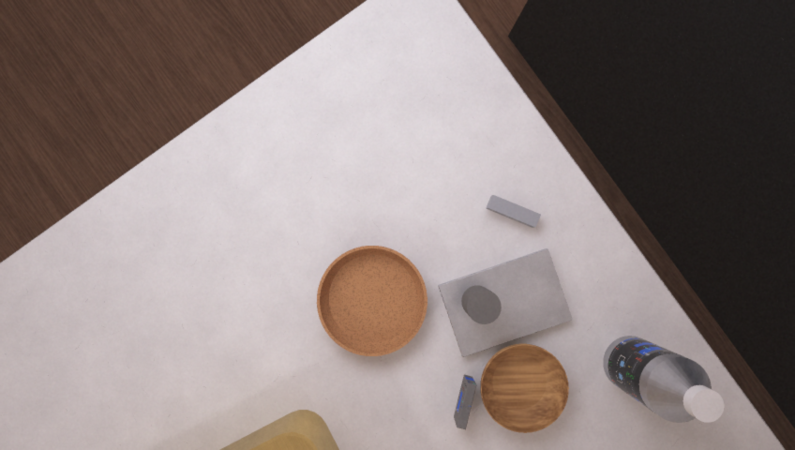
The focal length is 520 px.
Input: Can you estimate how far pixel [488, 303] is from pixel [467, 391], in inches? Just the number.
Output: 4.3
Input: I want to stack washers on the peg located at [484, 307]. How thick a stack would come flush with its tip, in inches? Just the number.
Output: 1.9
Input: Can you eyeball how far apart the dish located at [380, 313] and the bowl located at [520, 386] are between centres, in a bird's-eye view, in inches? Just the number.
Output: 8.0
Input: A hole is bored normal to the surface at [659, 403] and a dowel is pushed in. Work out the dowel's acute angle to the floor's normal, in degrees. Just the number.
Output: 58
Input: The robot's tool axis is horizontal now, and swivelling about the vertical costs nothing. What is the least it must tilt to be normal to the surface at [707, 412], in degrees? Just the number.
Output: 90
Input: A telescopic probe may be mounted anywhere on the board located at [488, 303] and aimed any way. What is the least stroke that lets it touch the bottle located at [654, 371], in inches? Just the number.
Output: 2.3
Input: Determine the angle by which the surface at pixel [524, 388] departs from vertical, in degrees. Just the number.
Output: 90
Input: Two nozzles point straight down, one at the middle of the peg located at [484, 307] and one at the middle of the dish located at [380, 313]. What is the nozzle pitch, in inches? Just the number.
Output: 4.9
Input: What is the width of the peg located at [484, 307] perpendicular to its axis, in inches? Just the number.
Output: 1.5
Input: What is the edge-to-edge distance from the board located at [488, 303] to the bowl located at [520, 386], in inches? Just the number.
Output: 0.3
